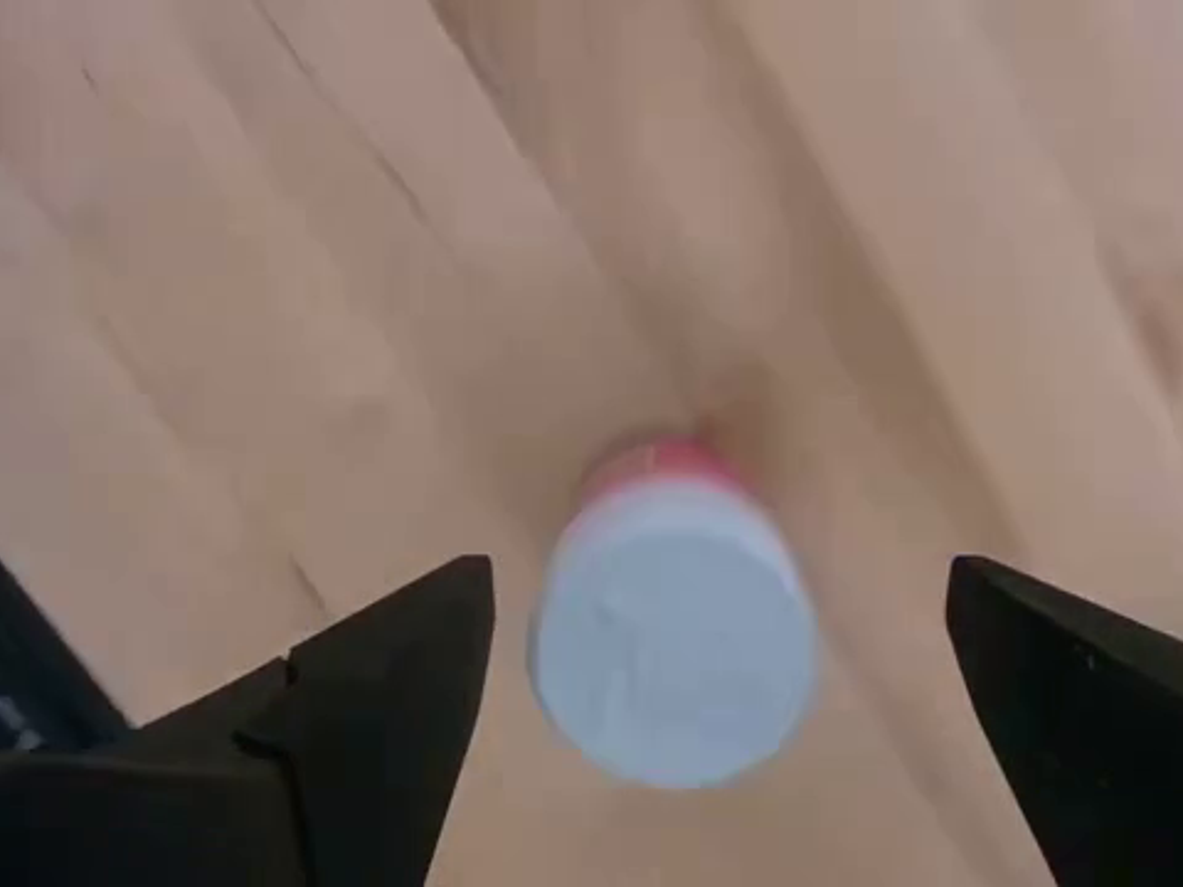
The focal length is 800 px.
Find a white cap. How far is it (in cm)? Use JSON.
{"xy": [674, 644], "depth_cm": 10.0}
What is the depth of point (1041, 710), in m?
0.085
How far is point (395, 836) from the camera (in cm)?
7.5
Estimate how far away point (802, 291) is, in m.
0.168
